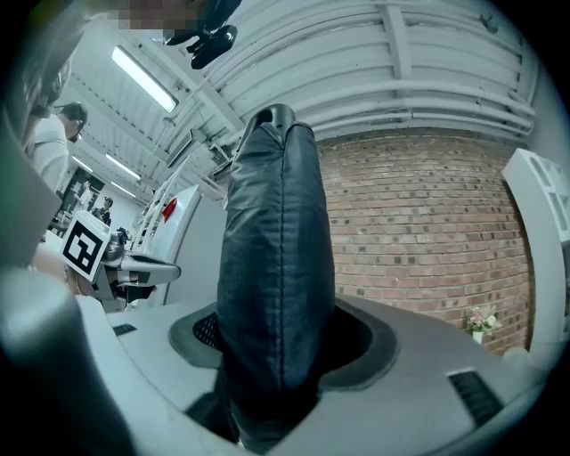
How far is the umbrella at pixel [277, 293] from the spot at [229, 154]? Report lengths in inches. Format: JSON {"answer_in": 84}
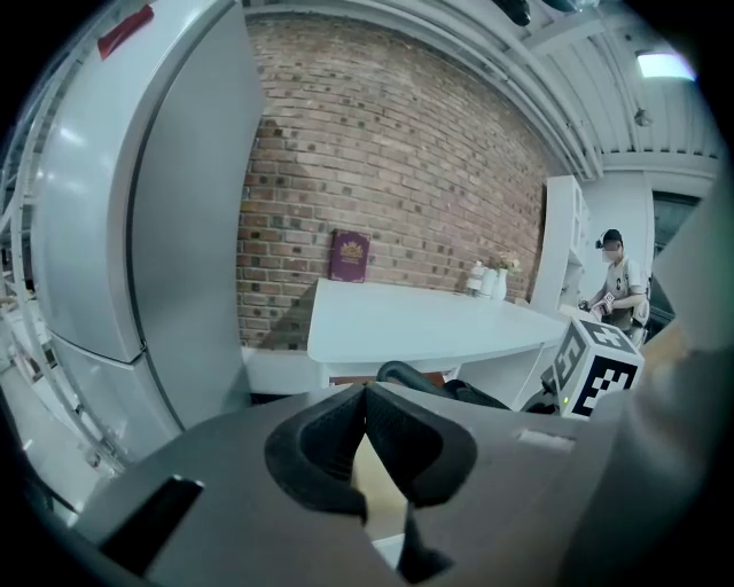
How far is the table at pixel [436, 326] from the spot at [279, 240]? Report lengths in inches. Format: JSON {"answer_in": 27}
